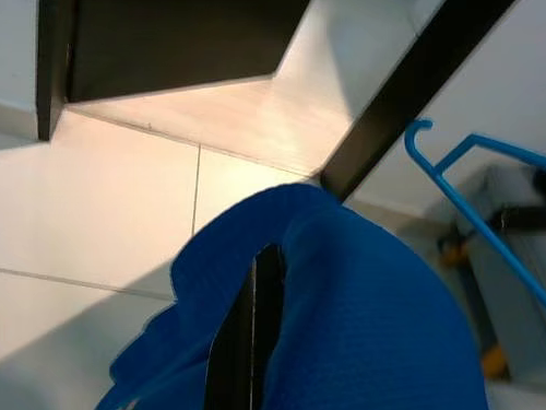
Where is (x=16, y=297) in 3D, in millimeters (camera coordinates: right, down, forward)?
(-478, 173, 816)

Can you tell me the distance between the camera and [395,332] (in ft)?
0.247

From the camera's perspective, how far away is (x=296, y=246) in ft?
0.317

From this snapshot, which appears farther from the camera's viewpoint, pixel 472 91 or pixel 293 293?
pixel 472 91

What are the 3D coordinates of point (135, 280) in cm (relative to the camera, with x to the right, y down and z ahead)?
(-27.9, 15.3, 89.9)

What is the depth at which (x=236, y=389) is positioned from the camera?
7.2cm

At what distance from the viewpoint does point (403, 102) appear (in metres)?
0.966

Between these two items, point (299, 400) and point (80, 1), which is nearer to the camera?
point (299, 400)

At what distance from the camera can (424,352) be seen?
2.99 inches

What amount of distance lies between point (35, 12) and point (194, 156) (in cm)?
47.7

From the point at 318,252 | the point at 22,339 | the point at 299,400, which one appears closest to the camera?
the point at 299,400

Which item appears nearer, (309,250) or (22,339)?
(309,250)

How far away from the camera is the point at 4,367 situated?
75.0 centimetres

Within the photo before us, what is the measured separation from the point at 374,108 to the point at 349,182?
0.194 m

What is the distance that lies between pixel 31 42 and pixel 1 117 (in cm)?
21.5

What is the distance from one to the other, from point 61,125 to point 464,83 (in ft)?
2.977

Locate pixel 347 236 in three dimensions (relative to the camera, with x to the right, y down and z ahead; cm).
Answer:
(1.5, 0.6, 9.0)

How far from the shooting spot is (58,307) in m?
0.830

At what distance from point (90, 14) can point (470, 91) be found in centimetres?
81.2

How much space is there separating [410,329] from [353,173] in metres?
1.076

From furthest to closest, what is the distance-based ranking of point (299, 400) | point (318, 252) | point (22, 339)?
point (22, 339) > point (318, 252) > point (299, 400)

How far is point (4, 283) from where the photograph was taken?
823mm

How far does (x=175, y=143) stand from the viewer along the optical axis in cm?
114.2
